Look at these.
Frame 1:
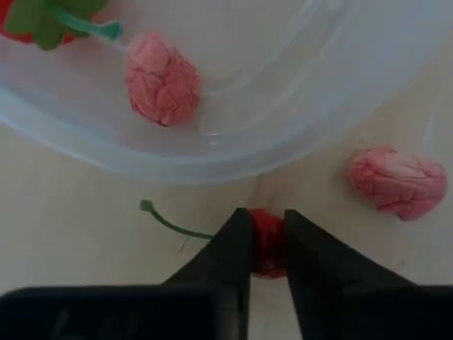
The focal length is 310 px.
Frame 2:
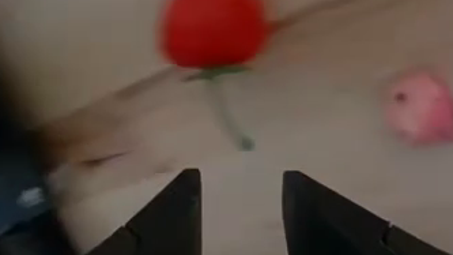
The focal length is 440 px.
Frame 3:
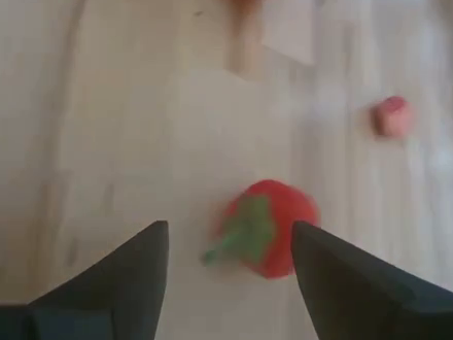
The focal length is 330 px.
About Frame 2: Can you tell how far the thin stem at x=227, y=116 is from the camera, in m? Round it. Around 0.20 m.
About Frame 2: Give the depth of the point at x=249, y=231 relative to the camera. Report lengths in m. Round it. Around 0.22 m.
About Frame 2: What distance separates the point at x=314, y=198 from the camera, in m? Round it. Around 0.09 m.
